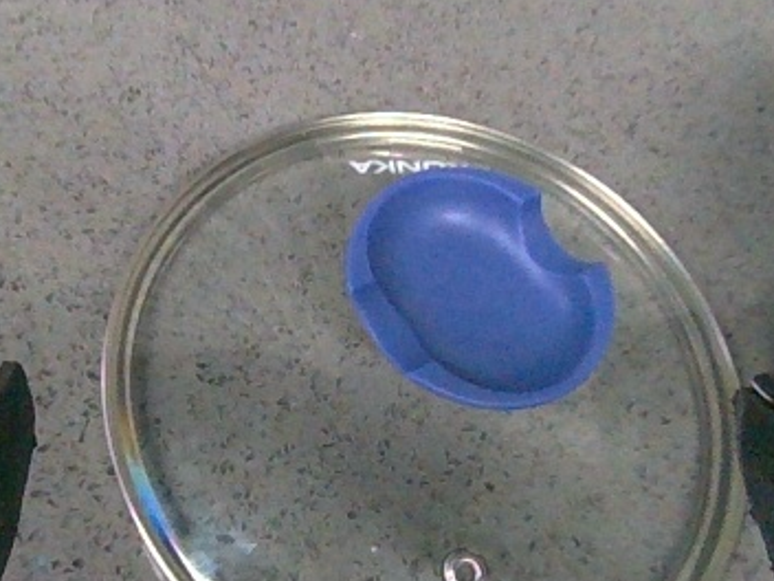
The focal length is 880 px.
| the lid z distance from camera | 23.2 cm. |
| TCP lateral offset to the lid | Right: 2.4 cm. |
